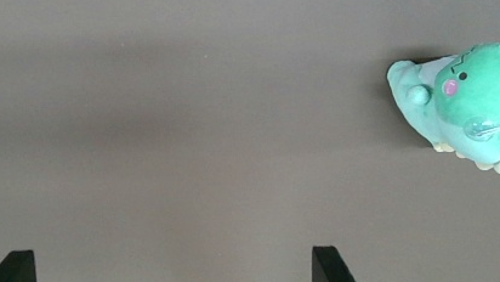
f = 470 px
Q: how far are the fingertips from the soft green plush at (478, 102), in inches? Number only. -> 16.0
